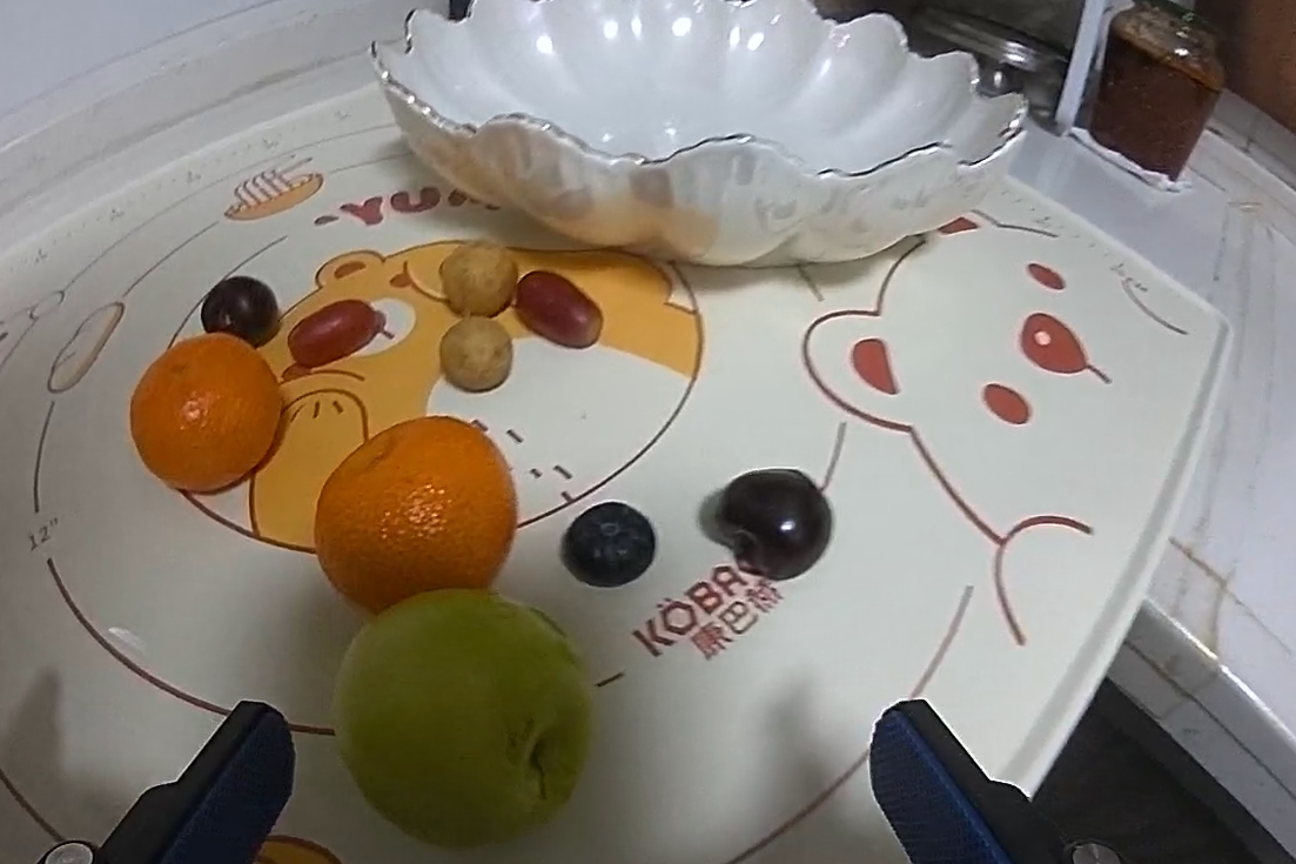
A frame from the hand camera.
Prompt: If a grayscale depth render shows close things white and distant things black, which would be whiter, the green apple at (465,718) or the blueberry at (609,544)?
Response: The green apple.

Prompt: With y pointing up, when moving the mouse from the blueberry at (609,544) to the green apple at (465,718), is the vertical offset positive or negative?
Response: Negative.

Prompt: Towing the blueberry at (609,544) and the green apple at (465,718) away from the lens together, is the blueberry at (609,544) the trailing one?
Response: No.

Prompt: Viewed upside down, would the blueberry at (609,544) look lower in the photo than the green apple at (465,718)?
Response: Yes.

